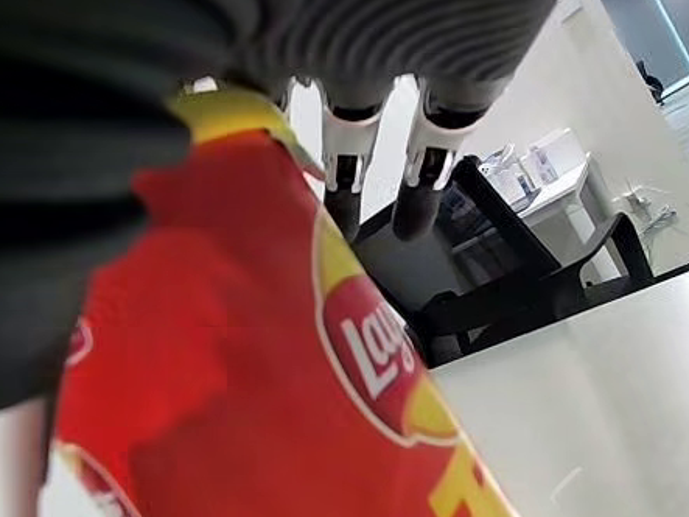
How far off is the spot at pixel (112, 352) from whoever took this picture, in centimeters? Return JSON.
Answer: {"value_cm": 7.3}
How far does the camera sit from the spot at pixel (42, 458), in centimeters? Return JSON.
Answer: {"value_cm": 5.7}
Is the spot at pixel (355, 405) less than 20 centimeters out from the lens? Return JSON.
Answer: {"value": true}
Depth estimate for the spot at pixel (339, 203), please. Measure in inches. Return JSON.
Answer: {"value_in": 7.1}
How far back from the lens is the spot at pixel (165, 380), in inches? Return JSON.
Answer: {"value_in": 2.9}
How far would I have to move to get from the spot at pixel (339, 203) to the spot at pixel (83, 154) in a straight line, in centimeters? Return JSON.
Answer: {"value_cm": 13.3}
